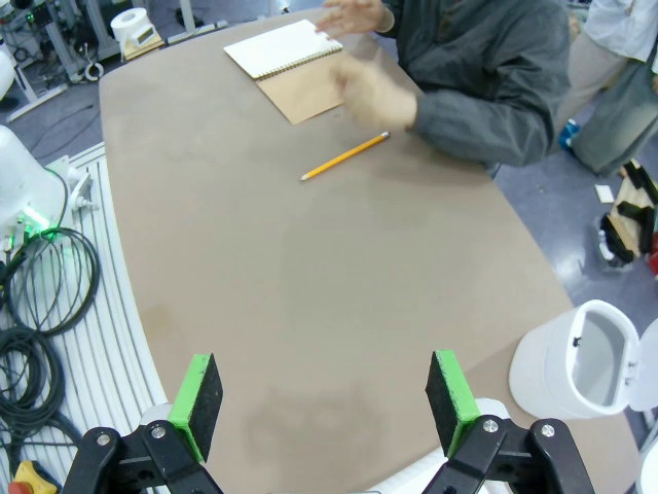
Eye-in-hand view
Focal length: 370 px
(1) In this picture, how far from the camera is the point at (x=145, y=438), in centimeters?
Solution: I'd estimate 8.4 centimeters.
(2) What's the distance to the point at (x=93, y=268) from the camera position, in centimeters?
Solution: Estimated at 62.0 centimeters.
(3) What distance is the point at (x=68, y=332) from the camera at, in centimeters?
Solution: Approximately 57.5 centimeters.
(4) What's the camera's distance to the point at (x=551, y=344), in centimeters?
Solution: Somewhere near 38.0 centimeters.
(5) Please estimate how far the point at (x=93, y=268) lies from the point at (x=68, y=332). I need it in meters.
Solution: Around 0.136 meters.
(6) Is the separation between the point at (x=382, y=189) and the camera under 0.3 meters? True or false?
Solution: False
